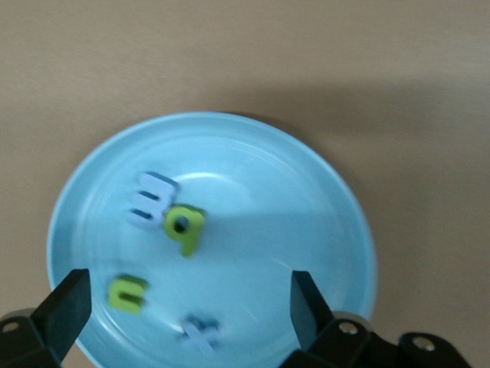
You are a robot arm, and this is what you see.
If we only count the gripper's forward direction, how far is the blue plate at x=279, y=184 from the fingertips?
5.2 cm
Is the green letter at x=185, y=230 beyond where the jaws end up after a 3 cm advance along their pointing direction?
yes
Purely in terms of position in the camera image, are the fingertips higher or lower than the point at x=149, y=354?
higher
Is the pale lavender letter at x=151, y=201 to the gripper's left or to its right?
left
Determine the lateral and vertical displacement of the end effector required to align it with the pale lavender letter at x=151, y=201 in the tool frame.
2.8 cm left / 3.1 cm up
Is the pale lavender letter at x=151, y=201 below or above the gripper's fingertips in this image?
above
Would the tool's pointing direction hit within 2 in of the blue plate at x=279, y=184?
no
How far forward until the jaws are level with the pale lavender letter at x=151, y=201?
5.7 cm
